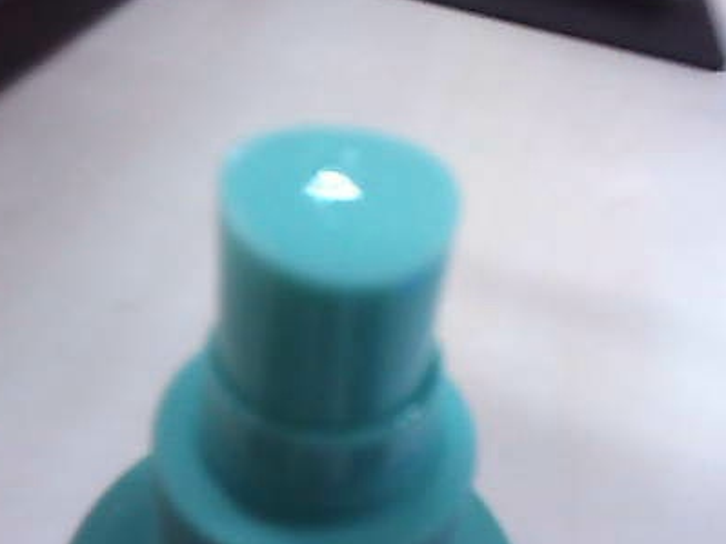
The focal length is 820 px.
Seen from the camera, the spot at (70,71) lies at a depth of 29.6cm.
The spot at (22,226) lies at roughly 22.6cm from the camera.
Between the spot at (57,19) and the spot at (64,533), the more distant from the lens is the spot at (57,19).
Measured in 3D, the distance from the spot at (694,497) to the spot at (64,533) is 13.4cm.
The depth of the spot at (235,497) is 6.2cm.
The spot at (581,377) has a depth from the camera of 20.9cm.
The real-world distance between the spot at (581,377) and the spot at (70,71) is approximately 20.5cm.
